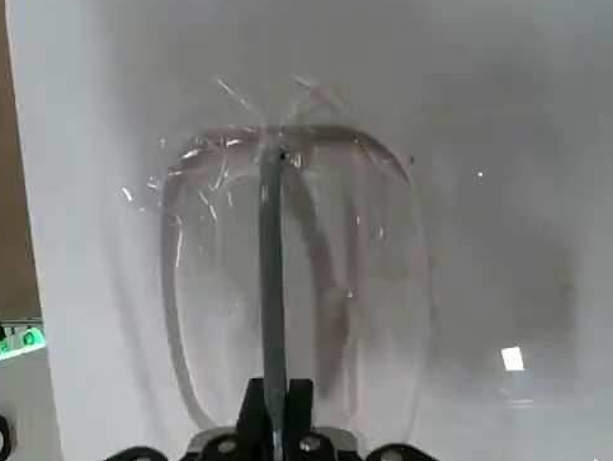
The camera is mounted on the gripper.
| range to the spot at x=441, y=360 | 18.8 cm |
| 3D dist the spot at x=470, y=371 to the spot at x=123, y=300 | 14.2 cm |
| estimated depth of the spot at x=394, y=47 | 16.6 cm |
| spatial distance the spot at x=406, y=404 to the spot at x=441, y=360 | 2.2 cm |
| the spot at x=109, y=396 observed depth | 21.1 cm |
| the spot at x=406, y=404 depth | 18.9 cm |
